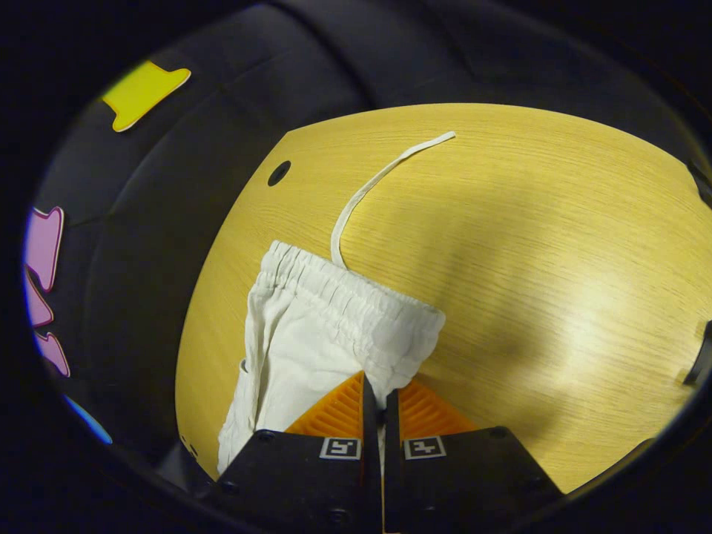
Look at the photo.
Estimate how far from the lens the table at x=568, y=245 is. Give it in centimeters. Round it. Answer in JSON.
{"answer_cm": 10}
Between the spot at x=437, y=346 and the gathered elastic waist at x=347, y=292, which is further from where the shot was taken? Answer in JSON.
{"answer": "gathered elastic waist at x=347, y=292"}
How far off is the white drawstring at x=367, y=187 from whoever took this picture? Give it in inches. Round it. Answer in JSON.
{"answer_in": 8}
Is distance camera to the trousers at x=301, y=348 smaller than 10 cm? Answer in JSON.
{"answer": false}
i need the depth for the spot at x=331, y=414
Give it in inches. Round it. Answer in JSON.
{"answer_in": 3}
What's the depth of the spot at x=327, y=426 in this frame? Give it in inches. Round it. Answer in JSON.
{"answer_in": 3}
